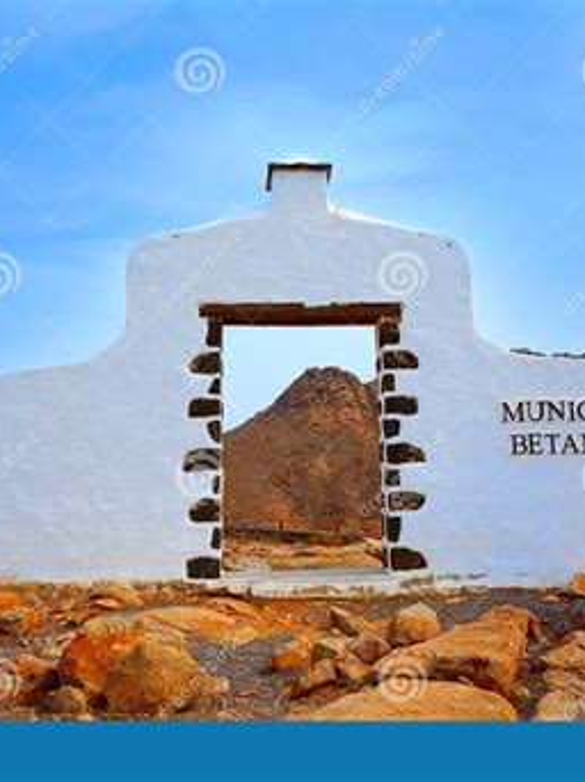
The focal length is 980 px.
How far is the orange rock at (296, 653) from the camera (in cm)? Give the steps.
Opposite edges: (272, 653), (313, 653)
True span ≈ 27.5 cm
Apparent span = 313 − 272 = 41 px
Depth = focal length × true span ÷ apparent span = 980 × 27.5 ÷ 41 = 657.3 cm
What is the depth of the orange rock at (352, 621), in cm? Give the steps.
Opposite edges: (329, 608), (375, 632)
True span ≈ 42.3 cm
Apparent span = √((375 − 329)² + (632 − 608)²) = 52 px
Depth = focal length × true span ÷ apparent span = 980 × 42.3 ÷ 52 = 797.2 cm
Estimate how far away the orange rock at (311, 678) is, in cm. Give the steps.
Opposite edges: (290, 688), (336, 668)
True span ≈ 30.4 cm
Apparent span = √((336 − 290)² + (688 − 668)²) = 50 px
Depth = focal length × true span ÷ apparent span = 980 × 30.4 ÷ 50 = 595.8 cm
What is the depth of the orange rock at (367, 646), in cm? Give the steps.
Opposite edges: (354, 657), (382, 636)
True span ≈ 23.5 cm
Apparent span = √((382 − 354)² + (657 − 636)²) = 35 px
Depth = focal length × true span ÷ apparent span = 980 × 23.5 ÷ 35 = 658.0 cm
